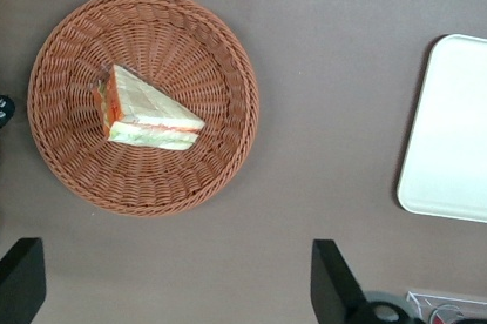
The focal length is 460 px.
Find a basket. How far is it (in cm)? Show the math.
Position in the image: (72, 59)
Edge pixels: (27, 103), (257, 103)
Span in the image = 257 - 27 = 230 px
Real span ≈ 29.1 cm
Distance from the camera = focal length × real span / span in the image = 460 × 29.1 / 230 = 58.2 cm
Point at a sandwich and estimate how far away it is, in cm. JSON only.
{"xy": [143, 113], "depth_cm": 52.5}
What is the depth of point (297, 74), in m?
0.636
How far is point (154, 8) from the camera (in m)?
0.572
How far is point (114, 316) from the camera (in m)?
0.689
